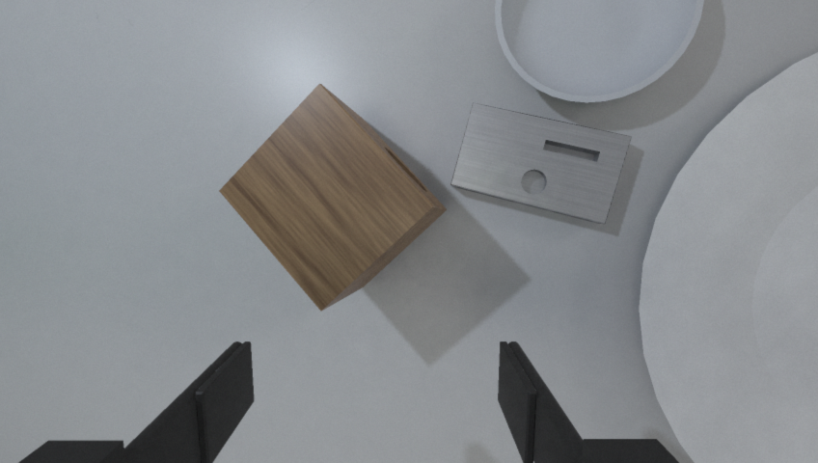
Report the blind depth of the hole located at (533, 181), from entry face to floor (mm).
7 mm
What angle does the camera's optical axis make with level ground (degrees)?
79°
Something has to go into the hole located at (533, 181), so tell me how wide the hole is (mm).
13 mm
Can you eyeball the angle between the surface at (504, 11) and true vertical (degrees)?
32°
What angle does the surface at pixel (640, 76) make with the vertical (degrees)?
34°
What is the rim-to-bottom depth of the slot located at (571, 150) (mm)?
10 mm
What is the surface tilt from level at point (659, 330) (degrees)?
9°
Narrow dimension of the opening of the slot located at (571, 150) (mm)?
5 mm
